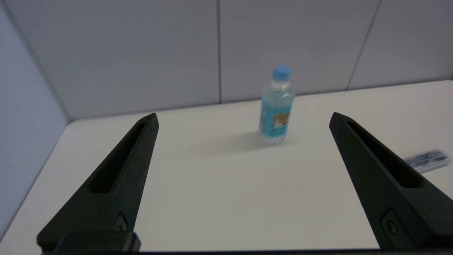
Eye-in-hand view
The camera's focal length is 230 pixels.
if the fingers only open to 12 cm, is the bottle at x=279, y=94 narrow enough for them? Answer yes or no.
Answer: Yes
Hey, how would you shift the light-blue cap at x=282, y=71 so it ends up where the bottle at x=279, y=94 is? Use the camera's left/right, up/down and forward/back.
Answer: 0.3 cm left / 4.1 cm down / 1.6 cm forward
